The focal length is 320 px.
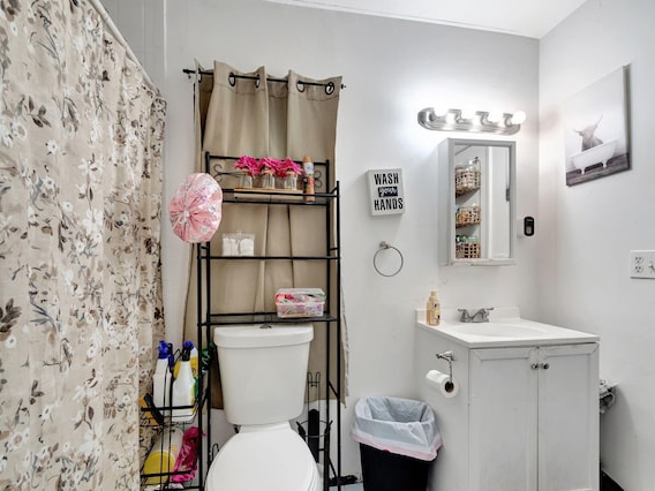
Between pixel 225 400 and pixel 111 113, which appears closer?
pixel 111 113

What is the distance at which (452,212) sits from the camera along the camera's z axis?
1.78 metres

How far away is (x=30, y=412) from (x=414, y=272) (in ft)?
5.35

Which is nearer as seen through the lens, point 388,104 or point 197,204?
point 197,204

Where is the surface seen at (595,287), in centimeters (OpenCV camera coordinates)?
(136, 21, 165)

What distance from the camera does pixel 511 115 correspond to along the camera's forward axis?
191 centimetres

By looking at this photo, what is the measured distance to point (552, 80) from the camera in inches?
76.0

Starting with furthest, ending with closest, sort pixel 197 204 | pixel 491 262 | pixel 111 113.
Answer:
pixel 491 262 > pixel 197 204 > pixel 111 113

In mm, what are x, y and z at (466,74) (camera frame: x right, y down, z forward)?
(825, -1018, 1932)

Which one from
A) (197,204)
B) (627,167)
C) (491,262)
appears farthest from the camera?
(491,262)

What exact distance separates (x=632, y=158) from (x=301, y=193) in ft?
4.96

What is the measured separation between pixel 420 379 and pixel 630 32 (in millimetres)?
1957

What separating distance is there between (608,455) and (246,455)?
168 centimetres

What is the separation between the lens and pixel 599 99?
1631 mm

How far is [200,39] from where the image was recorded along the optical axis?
5.40ft

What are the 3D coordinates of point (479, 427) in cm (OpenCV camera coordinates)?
(64, 77, 138)

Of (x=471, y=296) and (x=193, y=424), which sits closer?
(x=193, y=424)

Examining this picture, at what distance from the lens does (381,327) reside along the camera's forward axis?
1.80 meters

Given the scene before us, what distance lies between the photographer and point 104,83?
1.02 m

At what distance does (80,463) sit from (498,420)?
1498 mm

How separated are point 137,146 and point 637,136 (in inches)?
84.2

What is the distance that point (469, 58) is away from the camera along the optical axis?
1935mm

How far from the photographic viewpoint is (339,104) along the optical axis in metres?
1.76
